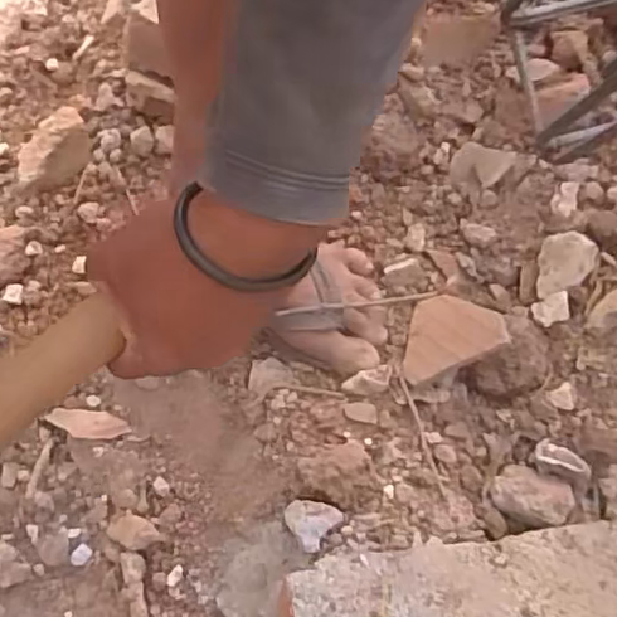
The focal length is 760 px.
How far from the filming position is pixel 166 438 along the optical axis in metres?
0.69

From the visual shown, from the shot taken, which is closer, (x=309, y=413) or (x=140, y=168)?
(x=309, y=413)

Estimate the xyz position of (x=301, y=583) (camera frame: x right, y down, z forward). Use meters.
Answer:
(-0.005, 0.187, 0.514)

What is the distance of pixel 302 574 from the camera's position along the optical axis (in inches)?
20.45

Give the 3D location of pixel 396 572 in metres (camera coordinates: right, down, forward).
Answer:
(0.059, 0.181, 0.525)

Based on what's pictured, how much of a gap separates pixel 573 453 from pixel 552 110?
29.7 centimetres

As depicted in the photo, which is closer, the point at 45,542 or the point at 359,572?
the point at 359,572

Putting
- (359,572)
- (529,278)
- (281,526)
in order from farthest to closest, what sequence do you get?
(529,278) → (281,526) → (359,572)

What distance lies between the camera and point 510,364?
2.086ft

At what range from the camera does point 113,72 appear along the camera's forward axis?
76.3 cm

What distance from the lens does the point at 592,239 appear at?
66.2 centimetres

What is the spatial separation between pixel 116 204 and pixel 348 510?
361mm

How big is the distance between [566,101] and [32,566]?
622mm

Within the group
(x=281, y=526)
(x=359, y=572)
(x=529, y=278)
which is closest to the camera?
(x=359, y=572)

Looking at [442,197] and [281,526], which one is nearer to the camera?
[281,526]

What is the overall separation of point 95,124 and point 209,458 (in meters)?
0.35

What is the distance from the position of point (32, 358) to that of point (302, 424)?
0.33m

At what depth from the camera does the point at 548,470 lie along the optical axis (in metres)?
0.64

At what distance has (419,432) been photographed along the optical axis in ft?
2.10

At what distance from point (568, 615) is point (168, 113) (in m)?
0.55

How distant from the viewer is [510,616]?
511mm

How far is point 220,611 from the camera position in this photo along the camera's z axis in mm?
633

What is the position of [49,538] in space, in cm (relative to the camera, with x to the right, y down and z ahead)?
(-23.2, 20.7, 65.6)
